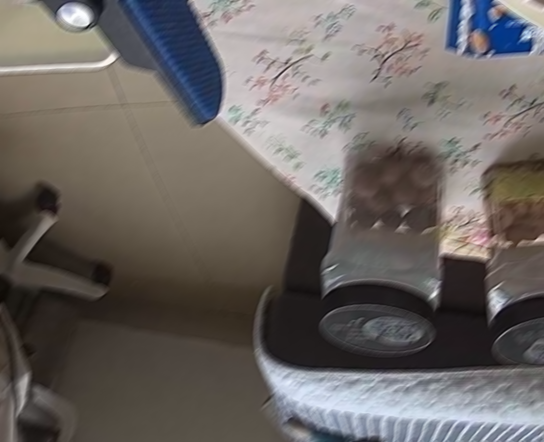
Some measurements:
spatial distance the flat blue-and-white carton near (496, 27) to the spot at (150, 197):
0.867 meters
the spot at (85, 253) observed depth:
1.311 meters
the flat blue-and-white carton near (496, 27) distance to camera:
0.270 meters
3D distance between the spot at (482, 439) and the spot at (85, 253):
1.103 meters
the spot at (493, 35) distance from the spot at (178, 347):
1.282 meters
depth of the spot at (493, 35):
0.275 meters
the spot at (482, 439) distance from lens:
0.689 meters
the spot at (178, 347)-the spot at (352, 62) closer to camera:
the spot at (352, 62)
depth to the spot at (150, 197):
1.035 meters
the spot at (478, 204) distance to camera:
0.447 meters
